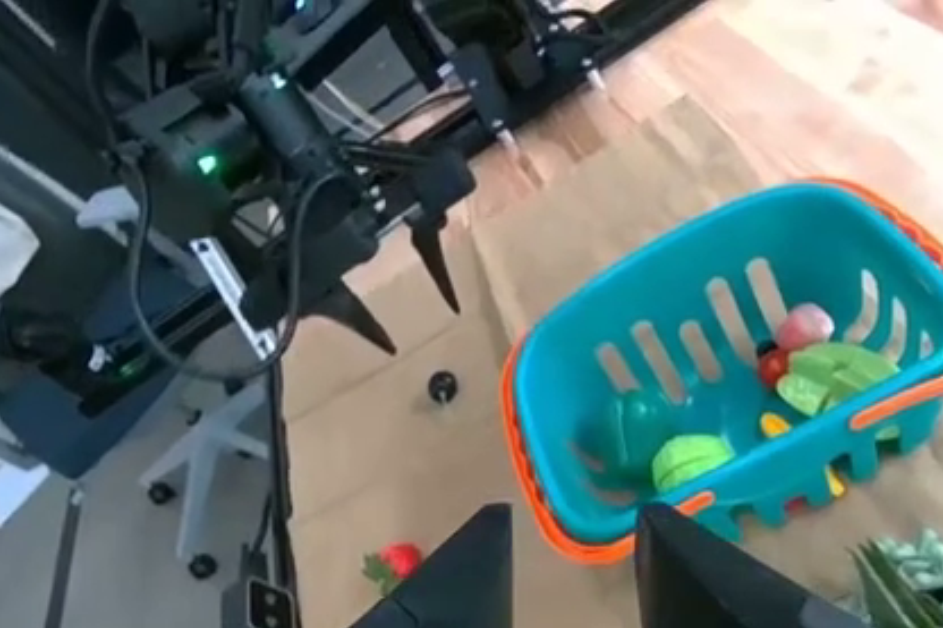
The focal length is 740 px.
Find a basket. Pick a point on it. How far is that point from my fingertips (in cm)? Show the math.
Where the fingertips would meet: pixel (585, 531), depth: about 10.9 cm
Basket: pixel (803, 243), depth: about 43.6 cm
Ahead = object depth - fingertip depth = 43.6 - 10.9 = 32.7 cm
Right of the fingertips: about 16.1 cm
Down from the fingertips: about -11.4 cm
Total distance = sqrt(ahead^2 + right^2 + down^2) = sqrt(32.7^2 + 16.1^2 + (-11.4)^2) = 38.2 cm
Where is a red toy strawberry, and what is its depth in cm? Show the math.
Pixel: (395, 556)
Opposite edges: (372, 579), (414, 545)
Size in pixels = sqrt((414 - 372)^2 + (579 - 545)^2) = 54 px
True size: about 3.7 cm
Distance from the camera = focal length * true size / size in pixels = 740 * 3.7 / 54 = 50.7 cm
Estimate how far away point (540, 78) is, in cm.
76.1
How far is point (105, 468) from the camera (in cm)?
254.4
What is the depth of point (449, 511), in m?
0.535
